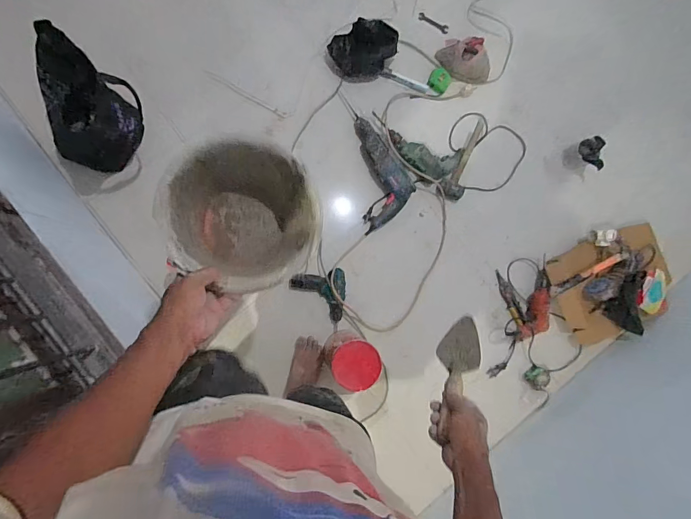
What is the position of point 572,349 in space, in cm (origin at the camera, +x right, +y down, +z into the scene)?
(88.1, 35.0, 147.2)

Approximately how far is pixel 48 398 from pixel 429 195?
4.008 feet

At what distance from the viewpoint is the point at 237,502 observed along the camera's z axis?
9.70 inches

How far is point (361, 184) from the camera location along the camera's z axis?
4.545 feet

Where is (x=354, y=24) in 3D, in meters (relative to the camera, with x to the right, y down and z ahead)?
(0.030, -0.828, 1.339)

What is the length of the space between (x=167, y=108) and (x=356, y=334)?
1.05 metres

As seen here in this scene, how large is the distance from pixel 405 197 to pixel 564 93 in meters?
0.76

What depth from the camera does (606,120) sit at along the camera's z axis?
4.663ft

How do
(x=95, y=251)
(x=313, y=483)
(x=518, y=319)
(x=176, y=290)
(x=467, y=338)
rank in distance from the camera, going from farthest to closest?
(x=518, y=319), (x=95, y=251), (x=467, y=338), (x=176, y=290), (x=313, y=483)

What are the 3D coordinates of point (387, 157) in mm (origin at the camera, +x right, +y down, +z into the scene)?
(149, -366, 1368)

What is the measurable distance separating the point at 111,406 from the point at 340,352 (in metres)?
0.82

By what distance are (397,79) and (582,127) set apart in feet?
2.41

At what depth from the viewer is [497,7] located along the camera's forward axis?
1497mm

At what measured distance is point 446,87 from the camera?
58.19 inches

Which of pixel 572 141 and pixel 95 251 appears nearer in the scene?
pixel 95 251

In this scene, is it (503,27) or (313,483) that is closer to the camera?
(313,483)

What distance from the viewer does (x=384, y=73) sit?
141.8cm

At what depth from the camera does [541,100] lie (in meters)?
1.51

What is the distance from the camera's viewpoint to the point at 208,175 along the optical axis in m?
0.74

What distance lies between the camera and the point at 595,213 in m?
1.46

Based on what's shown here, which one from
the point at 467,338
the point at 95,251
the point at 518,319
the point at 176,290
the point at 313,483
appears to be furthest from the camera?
the point at 518,319

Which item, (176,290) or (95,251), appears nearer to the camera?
(176,290)

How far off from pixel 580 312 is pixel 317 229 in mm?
1059
